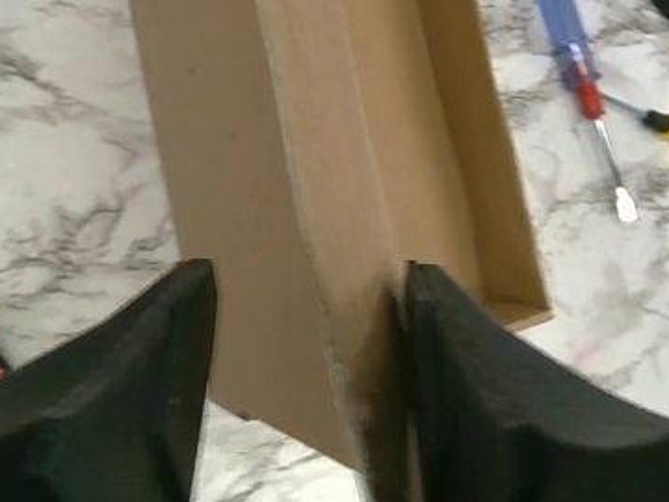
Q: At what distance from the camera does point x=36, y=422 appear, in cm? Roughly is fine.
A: Point x=36, y=422 sits about 7cm away.
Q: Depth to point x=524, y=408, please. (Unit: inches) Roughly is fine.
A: 3in or so.
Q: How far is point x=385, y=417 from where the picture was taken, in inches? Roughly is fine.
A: Somewhere near 5in.
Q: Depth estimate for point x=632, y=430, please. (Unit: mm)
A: 68mm from the camera.
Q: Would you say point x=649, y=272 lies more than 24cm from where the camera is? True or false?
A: True
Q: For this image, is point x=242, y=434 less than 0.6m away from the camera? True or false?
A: True
